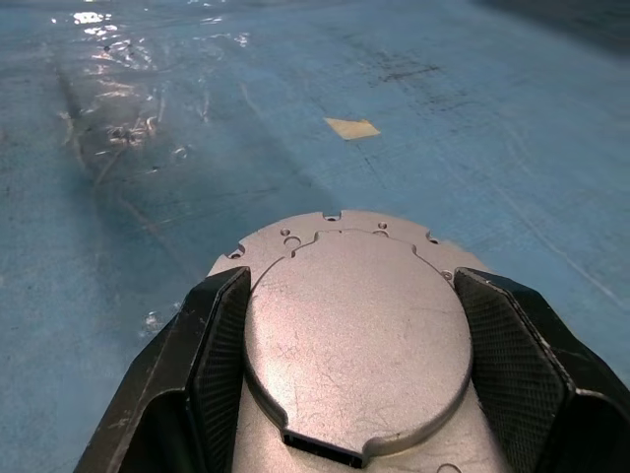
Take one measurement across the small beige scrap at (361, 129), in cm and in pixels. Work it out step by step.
True span: about 2.8 cm
Edge pixels: (332, 128), (378, 130)
Span in the image = sqrt((378 - 332)^2 + (130 - 128)^2) = 46 px
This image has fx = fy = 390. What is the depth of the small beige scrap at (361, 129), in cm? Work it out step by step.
Distance = focal length * true span / span in the image = 390 * 2.8 / 46 = 23.7 cm
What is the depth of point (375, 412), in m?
0.076
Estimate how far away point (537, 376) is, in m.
0.067
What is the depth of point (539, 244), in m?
0.176
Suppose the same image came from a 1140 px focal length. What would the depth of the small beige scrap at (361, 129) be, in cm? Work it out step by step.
Distance = focal length * true span / span in the image = 1140 * 2.8 / 46 = 69.4 cm
